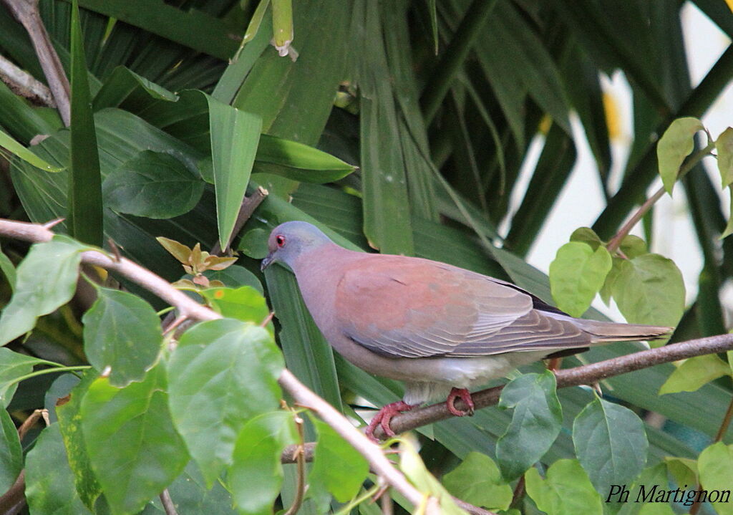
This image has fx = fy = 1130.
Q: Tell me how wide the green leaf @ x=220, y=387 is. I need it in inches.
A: roughly 2.5 inches
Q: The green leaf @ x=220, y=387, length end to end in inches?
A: roughly 4.3 inches
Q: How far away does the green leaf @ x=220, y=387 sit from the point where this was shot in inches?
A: roughly 24.6 inches
